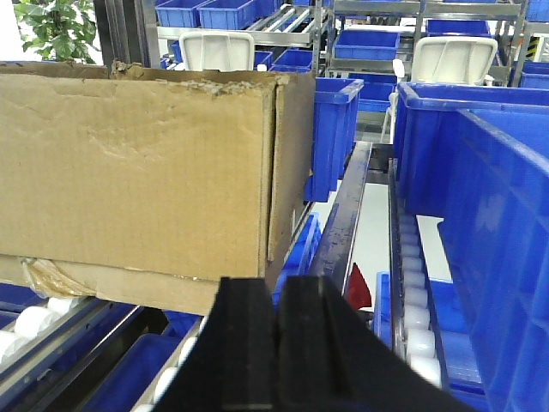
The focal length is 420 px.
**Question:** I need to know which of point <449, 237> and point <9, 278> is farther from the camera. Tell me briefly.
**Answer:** Probably point <449, 237>.

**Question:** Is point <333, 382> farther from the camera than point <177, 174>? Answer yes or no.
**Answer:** No

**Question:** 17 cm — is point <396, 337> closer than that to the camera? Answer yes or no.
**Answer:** No

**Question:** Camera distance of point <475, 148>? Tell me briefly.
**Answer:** 42 cm, roughly.

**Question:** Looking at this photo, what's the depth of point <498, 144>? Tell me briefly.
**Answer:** About 34 cm.

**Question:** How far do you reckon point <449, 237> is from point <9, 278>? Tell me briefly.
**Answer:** About 48 cm.

